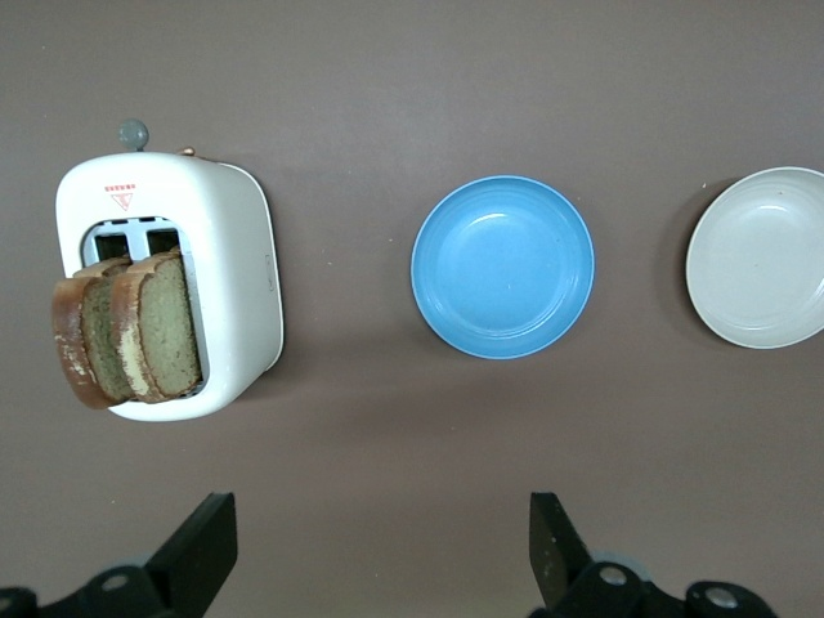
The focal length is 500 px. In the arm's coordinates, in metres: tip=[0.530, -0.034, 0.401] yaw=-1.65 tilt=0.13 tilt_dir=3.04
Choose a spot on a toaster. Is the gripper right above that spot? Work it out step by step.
Toaster: at (138, 205)
Where the gripper would land: (407, 290)
Error right in the image: about -0.207 m
Error up in the image: about 0.100 m
Image right, in the arm's axes = (cos(yaw), sin(yaw)) = (cos(-1.65), sin(-1.65)) = (-0.079, -0.997)
Image up, in the arm's axes = (-sin(yaw), cos(yaw)) = (0.997, -0.079)
Move = error right * image right + error up * image up = -0.207 * (-0.079, -0.997) + 0.100 * (0.997, -0.079) = (0.116, 0.198) m
Goal = tip + move = (0.530, -0.034) + (0.116, 0.198) = (0.646, 0.164) m
Length of the move = sqrt(0.116^2 + 0.198^2) = 0.229 m
Lined up (within 0.02 m)? 0.229 >= 0.02, so no
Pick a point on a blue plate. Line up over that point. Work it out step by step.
Blue plate: at (502, 254)
Where the gripper would land: (407, 290)
Error right in the image: about 0.106 m
Error up in the image: about 0.041 m
Image right, in the arm's axes = (cos(yaw), sin(yaw)) = (cos(-1.65), sin(-1.65)) = (-0.079, -0.997)
Image up, in the arm's axes = (-sin(yaw), cos(yaw)) = (0.997, -0.079)
Move = error right * image right + error up * image up = 0.106 * (-0.079, -0.997) + 0.041 * (0.997, -0.079) = (0.033, -0.109) m
Goal = tip + move = (0.530, -0.034) + (0.033, -0.109) = (0.563, -0.143) m
Length of the move = sqrt(0.033^2 + (-0.109)^2) = 0.114 m
Lined up before moving (within 0.02 m)? 0.114 >= 0.02, so no
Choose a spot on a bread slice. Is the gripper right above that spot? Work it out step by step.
Bread slice: at (81, 325)
Where the gripper would land: (407, 290)
Error right in the image: about -0.218 m
Error up in the image: about 0.021 m (measured in the arm's xy plane; from this camera angle, the point appears below the landing spot)
Image right, in the arm's axes = (cos(yaw), sin(yaw)) = (cos(-1.65), sin(-1.65)) = (-0.079, -0.997)
Image up, in the arm's axes = (-sin(yaw), cos(yaw)) = (0.997, -0.079)
Move = error right * image right + error up * image up = -0.218 * (-0.079, -0.997) + 0.021 * (0.997, -0.079) = (0.038, 0.216) m
Goal = tip + move = (0.530, -0.034) + (0.038, 0.216) = (0.568, 0.182) m
Length of the move = sqrt(0.038^2 + 0.216^2) = 0.219 m
Lined up (within 0.02 m)? 0.219 >= 0.02, so no
